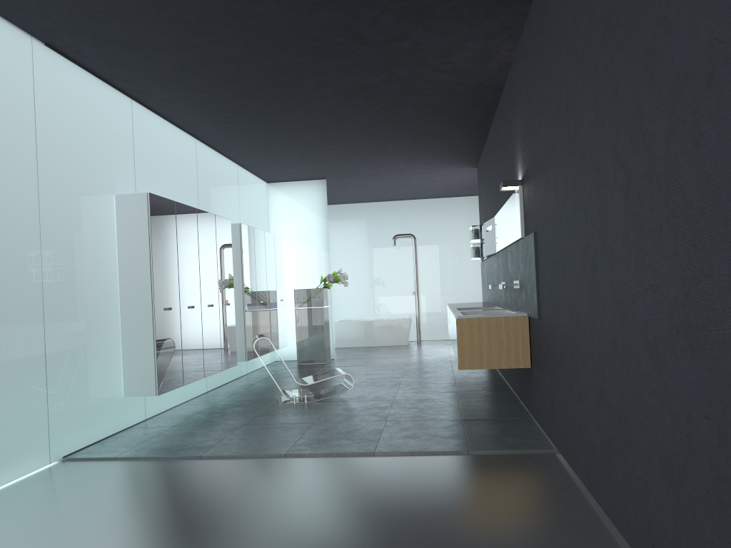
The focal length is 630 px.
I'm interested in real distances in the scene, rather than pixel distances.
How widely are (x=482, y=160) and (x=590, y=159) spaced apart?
25.7 ft

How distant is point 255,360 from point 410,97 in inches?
239

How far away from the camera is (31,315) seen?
5411 mm

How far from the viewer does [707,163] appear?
214cm

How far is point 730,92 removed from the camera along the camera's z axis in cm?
195

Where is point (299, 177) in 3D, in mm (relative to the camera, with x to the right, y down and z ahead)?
(-1352, -2264, 12962)

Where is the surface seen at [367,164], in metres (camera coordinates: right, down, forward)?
(0.03, -2.33, 11.97)

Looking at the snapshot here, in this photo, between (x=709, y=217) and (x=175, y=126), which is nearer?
(x=709, y=217)

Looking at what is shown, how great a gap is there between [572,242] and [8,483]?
473 cm

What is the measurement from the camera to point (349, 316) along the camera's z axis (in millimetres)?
17039

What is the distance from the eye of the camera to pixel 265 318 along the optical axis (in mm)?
11252

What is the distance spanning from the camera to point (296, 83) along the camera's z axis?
7.19m

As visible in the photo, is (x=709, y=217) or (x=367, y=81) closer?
(x=709, y=217)

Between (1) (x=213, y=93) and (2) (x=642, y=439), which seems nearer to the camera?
(2) (x=642, y=439)

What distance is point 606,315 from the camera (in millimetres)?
3507

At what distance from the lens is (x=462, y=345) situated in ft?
21.4

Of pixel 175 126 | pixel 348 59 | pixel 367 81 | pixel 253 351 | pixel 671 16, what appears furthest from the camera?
pixel 253 351

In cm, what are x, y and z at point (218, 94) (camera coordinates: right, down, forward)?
(-174, -228, 746)

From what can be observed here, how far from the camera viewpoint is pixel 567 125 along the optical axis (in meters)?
4.26

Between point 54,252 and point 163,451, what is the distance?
2.08 metres

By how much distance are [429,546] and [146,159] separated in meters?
6.05

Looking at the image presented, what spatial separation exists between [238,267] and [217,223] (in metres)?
1.27

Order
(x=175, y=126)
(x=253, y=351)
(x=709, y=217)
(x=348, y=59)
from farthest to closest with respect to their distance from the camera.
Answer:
(x=253, y=351) → (x=175, y=126) → (x=348, y=59) → (x=709, y=217)
